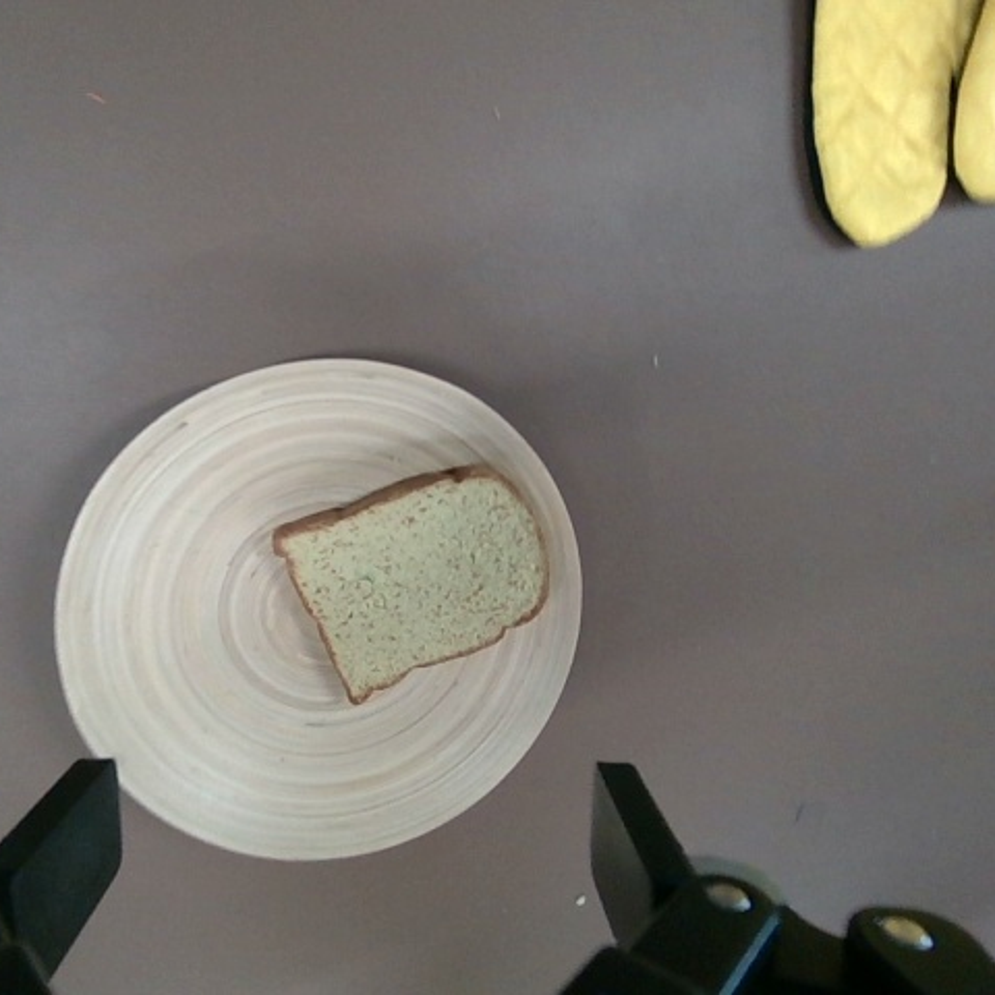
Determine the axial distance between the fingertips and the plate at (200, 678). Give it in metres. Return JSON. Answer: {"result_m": 0.304}
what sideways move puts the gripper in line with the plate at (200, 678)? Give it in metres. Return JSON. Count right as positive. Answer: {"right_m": -0.112}
